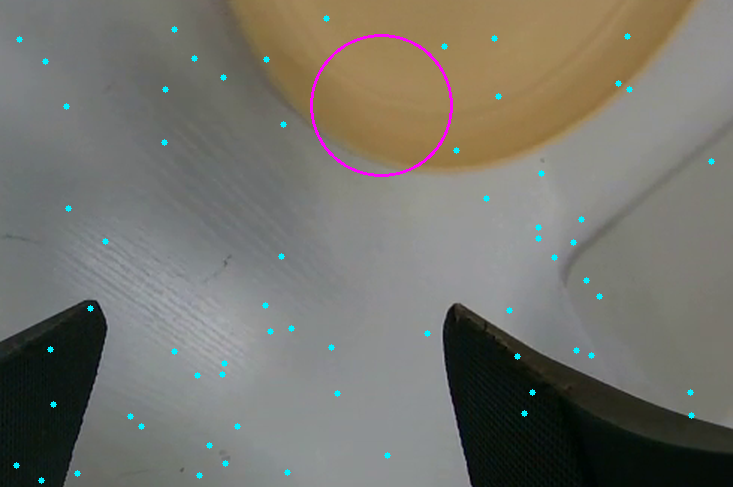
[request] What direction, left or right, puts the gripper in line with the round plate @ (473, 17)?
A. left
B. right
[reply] B
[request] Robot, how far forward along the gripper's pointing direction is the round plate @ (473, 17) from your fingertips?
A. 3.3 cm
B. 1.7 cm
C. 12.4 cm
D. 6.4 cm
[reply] C
